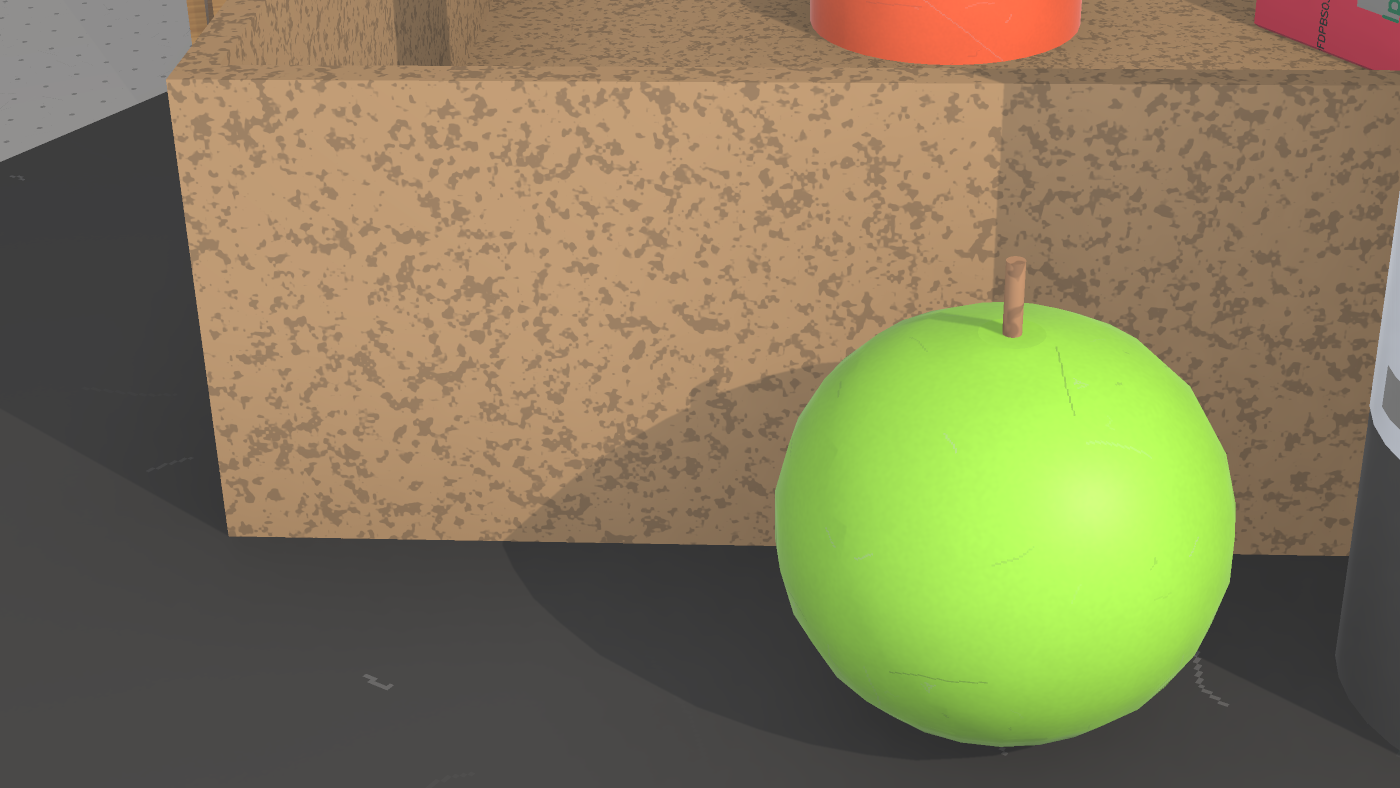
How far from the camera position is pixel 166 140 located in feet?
1.63

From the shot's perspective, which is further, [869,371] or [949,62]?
[949,62]

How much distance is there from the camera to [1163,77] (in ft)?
1.01

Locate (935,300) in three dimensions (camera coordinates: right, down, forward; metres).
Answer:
(0.034, -0.013, 0.323)

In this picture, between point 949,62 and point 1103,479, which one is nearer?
point 1103,479

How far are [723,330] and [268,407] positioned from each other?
0.230ft

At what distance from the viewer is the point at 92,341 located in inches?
16.14

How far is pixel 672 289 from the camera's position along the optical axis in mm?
325

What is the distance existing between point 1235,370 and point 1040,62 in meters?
0.21

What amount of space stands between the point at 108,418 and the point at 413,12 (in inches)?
4.78

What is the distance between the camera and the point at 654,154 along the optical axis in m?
0.32

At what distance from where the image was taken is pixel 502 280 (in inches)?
12.83

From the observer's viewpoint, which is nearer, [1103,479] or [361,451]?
[1103,479]

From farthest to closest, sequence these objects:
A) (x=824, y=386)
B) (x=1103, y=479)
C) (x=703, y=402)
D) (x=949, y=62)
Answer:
(x=949, y=62), (x=703, y=402), (x=824, y=386), (x=1103, y=479)

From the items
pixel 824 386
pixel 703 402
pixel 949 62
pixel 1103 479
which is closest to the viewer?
pixel 1103 479

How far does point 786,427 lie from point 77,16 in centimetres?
268.9

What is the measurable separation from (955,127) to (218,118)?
10.3 centimetres

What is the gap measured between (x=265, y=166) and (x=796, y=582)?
3.87 inches

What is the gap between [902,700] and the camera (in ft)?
0.93

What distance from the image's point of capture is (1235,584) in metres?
0.33

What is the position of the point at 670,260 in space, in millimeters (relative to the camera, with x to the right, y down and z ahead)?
(-4, -19, 323)

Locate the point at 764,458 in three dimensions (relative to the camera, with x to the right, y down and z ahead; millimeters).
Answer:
(10, 10, 337)

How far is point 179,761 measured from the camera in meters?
0.30
